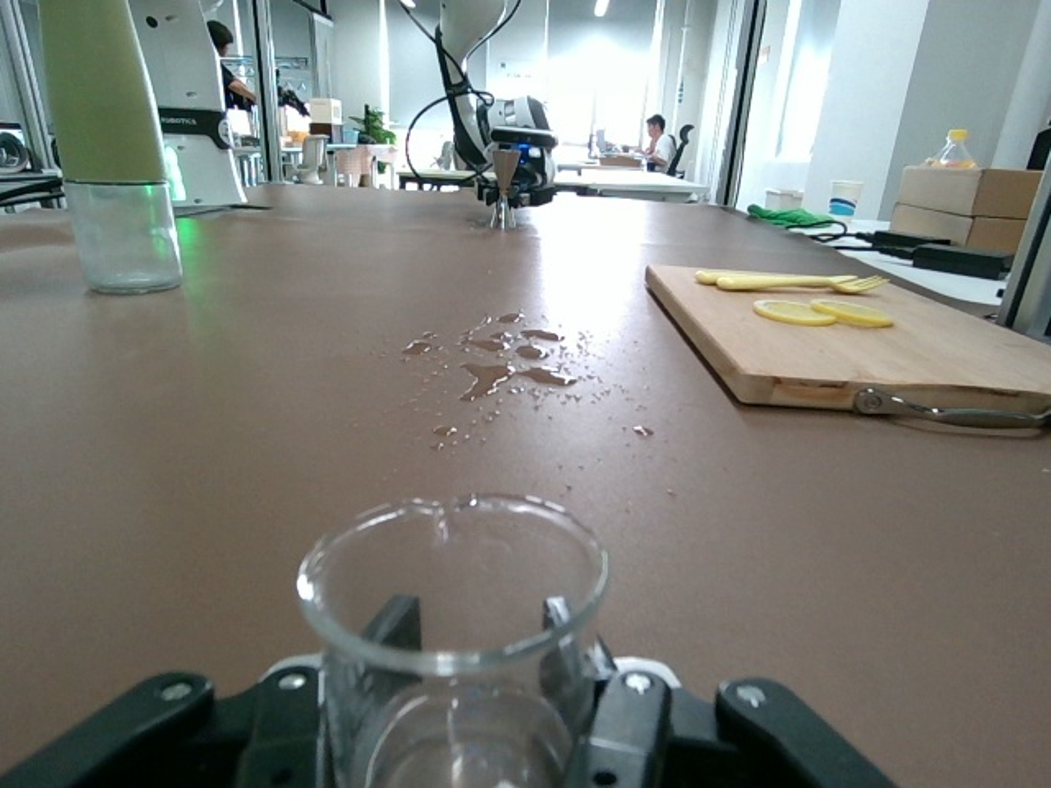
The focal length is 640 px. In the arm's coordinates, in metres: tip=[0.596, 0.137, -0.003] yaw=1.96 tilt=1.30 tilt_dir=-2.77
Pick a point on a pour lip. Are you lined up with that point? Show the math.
Pour lip: at (440, 522)
Spot straight below the gripper: (487, 628)
Gap right in the picture ~ -0.012 m
Gap up in the picture ~ -0.002 m
Picture right, in the arm's axes = (cos(yaw), sin(yaw)) = (cos(1.96), sin(1.96)) = (-0.379, 0.925)
Picture up, in the arm's axes = (-sin(yaw), cos(yaw)) = (-0.925, -0.379)
Move = gap right * picture right + gap up * picture up = -0.012 * (-0.379, 0.925) + (-0.002) * (-0.925, -0.379) = (0.006, -0.010) m
Target = tip + move = (0.596, 0.137) + (0.006, -0.010) = (0.602, 0.127) m
Length of the move = sqrt(0.006**2 + (-0.010)**2) = 0.012 m
Lined up (within 0.02 m)? 0.012 < 0.02, so yes
